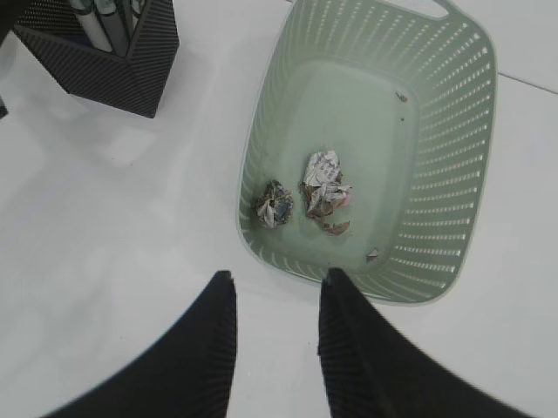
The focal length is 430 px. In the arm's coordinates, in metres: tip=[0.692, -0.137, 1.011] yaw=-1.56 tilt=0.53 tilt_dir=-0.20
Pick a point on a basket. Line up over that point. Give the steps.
Basket: at (380, 83)
Going straight down, the gripper lands at: (236, 248)
Error right in the picture: about 0.130 m
Error up in the picture: about 0.146 m
Picture right, in the arm's axes = (cos(yaw), sin(yaw)) = (cos(-1.56), sin(-1.56)) = (0.011, -1.000)
Picture up, in the arm's axes = (-sin(yaw), cos(yaw)) = (1.000, 0.011)
Move = error right * picture right + error up * picture up = 0.130 * (0.011, -1.000) + 0.146 * (1.000, 0.011) = (0.147, -0.128) m
Goal = tip + move = (0.692, -0.137) + (0.147, -0.128) = (0.839, -0.265) m
Distance to move = sqrt(0.147^2 + (-0.128)^2) = 0.195 m
Lined up already (within 0.02 m)? 0.195 >= 0.02, so no
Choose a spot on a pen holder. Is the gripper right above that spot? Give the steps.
Pen holder: at (128, 83)
Going straight down, the gripper lands at: (236, 248)
Error right in the picture: about -0.074 m
Error up in the picture: about 0.112 m
Picture right, in the arm's axes = (cos(yaw), sin(yaw)) = (cos(-1.56), sin(-1.56)) = (0.011, -1.000)
Picture up, in the arm's axes = (-sin(yaw), cos(yaw)) = (1.000, 0.011)
Move = error right * picture right + error up * picture up = -0.074 * (0.011, -1.000) + 0.112 * (1.000, 0.011) = (0.111, 0.075) m
Goal = tip + move = (0.692, -0.137) + (0.111, 0.075) = (0.803, -0.062) m
Distance to move = sqrt(0.111^2 + 0.075^2) = 0.134 m
Lined up (within 0.02 m)? 0.134 >= 0.02, so no
